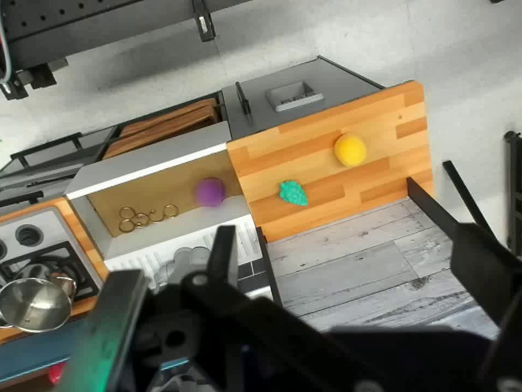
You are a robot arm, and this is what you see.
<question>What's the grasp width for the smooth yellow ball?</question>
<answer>Just about 5.9 cm.</answer>
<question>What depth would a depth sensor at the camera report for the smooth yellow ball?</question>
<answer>77.5 cm.</answer>
